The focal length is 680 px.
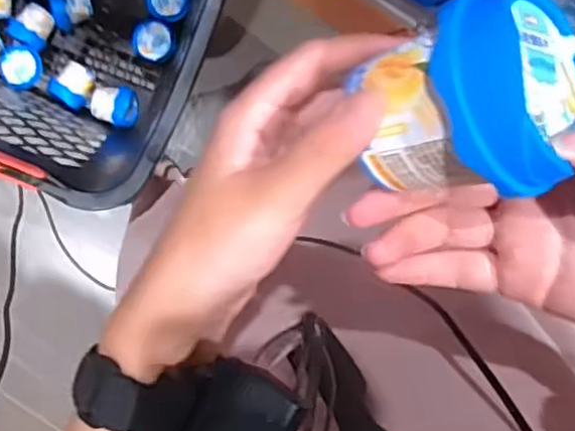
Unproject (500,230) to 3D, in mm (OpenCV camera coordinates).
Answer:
(83, 5, 296)

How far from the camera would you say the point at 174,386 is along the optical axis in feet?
0.86

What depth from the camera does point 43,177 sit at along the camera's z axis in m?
0.73

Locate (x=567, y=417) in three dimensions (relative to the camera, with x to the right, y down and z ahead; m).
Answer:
(0.154, 0.113, 0.438)

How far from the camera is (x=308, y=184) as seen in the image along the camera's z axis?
0.825 feet

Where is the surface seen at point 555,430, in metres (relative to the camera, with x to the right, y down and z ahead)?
(0.144, 0.118, 0.427)

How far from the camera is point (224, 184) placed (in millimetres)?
258

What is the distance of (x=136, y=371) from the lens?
0.27 meters

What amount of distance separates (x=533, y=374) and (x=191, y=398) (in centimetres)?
28.3

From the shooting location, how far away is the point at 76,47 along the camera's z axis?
113.9cm

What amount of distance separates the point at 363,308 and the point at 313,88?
1.222 ft

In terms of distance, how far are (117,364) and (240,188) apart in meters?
0.09

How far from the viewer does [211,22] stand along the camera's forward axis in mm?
724

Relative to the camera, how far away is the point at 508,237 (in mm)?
295

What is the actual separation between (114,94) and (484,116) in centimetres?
94.7

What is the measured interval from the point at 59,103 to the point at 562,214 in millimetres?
969

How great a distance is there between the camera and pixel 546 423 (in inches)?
17.01
